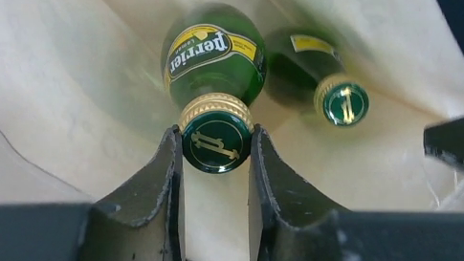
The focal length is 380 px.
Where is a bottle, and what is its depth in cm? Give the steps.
Pixel: (212, 61)
Opposite edges: (166, 87), (261, 87)
Apparent size = 261 − 166 = 95 px
Real size ≈ 5.0 cm
Depth = focal length × real size / apparent size = 380 × 5.0 / 95 = 20.0 cm
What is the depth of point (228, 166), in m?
0.13
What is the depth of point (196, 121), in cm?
13.0
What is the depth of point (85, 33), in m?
0.26
